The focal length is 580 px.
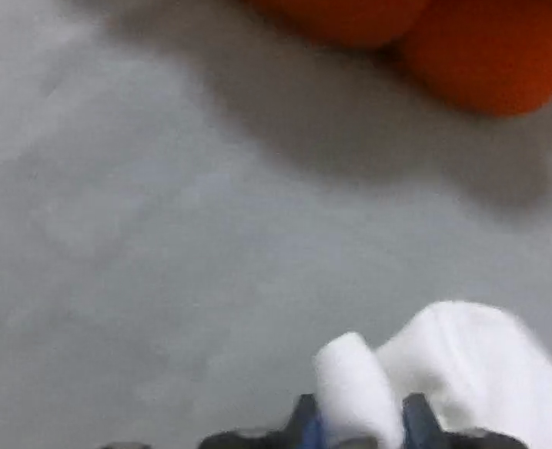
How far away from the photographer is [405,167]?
27.2 cm

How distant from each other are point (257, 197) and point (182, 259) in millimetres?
44

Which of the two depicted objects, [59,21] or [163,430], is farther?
[59,21]

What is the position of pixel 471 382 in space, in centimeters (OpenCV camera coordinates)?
(5.9, 4.8, 16.2)

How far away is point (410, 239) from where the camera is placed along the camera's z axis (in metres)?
0.24

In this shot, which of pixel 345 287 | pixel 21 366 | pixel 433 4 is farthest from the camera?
pixel 433 4

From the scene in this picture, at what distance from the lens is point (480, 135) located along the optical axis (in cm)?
32.2

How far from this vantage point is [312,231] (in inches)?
8.77

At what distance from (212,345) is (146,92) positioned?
0.369ft

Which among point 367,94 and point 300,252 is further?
point 367,94

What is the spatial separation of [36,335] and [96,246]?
3.7 centimetres

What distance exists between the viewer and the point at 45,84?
21.2 cm

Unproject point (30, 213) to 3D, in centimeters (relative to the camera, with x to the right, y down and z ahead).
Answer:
(-8.1, -0.5, 17.7)

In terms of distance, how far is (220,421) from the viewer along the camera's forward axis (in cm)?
16.2

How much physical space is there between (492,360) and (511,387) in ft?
0.04

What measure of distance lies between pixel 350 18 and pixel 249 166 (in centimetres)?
10.8

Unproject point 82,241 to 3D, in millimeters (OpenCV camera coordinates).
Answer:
(-63, 5, 180)

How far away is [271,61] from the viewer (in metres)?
0.28

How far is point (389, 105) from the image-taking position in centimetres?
29.8

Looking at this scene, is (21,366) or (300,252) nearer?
(21,366)

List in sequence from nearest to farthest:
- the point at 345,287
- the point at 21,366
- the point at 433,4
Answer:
the point at 21,366 < the point at 345,287 < the point at 433,4

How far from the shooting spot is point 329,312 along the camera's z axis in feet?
0.67

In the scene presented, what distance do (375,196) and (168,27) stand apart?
0.13 meters
